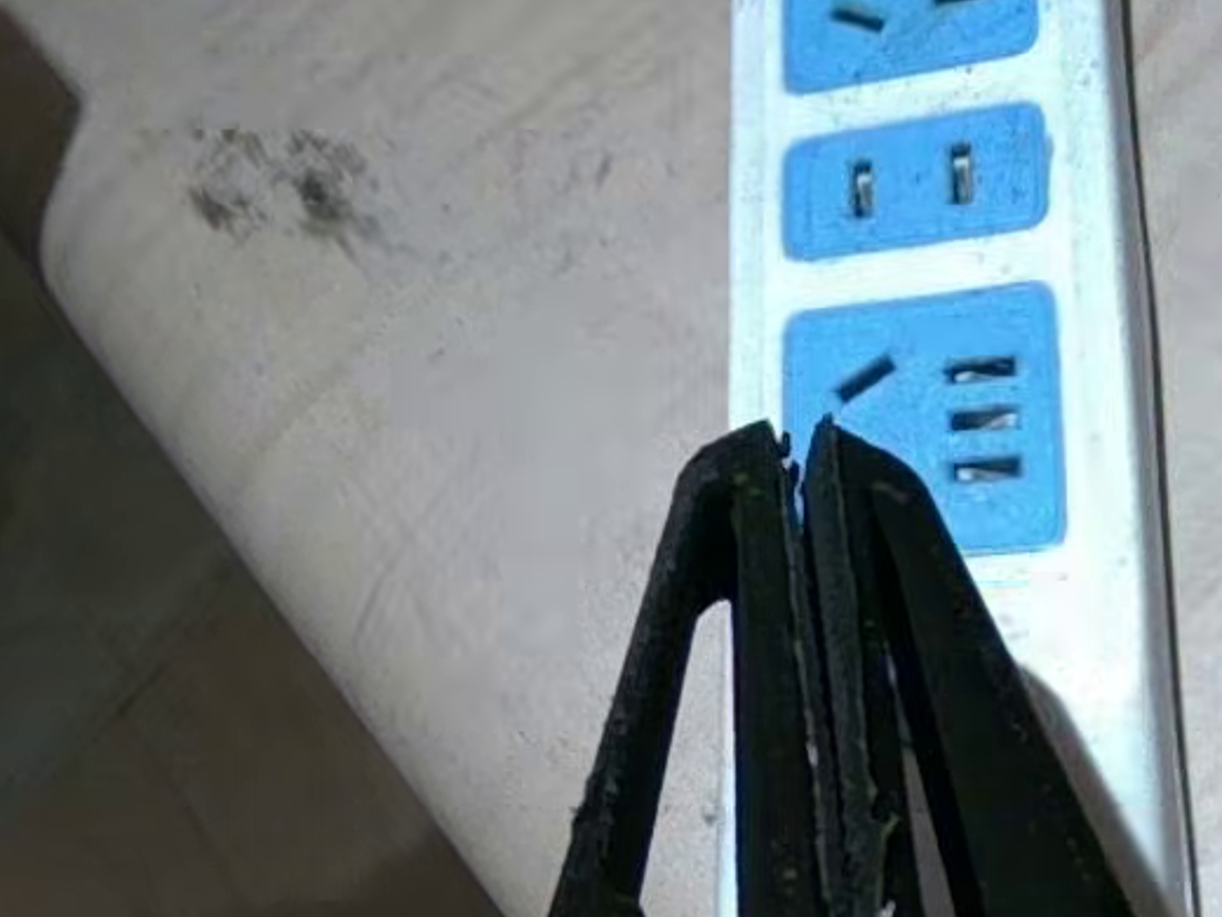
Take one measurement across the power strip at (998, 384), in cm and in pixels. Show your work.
Physical size ≈ 5.2 cm
Edges: (728, 405), (1152, 373)
Size in pixels = √((1152 − 728)² + (405 − 373)²) = 425 px
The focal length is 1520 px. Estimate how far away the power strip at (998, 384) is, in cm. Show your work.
Distance = focal length × physical size / size in pixels = 1520 × 5.2 / 425 = 18.6 cm
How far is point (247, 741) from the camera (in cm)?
118.0
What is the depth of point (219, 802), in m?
1.17
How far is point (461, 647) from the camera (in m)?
0.23
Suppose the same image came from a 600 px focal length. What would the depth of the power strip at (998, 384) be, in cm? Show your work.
Distance = focal length × physical size / size in pixels = 600 × 5.2 / 425 = 7.3 cm
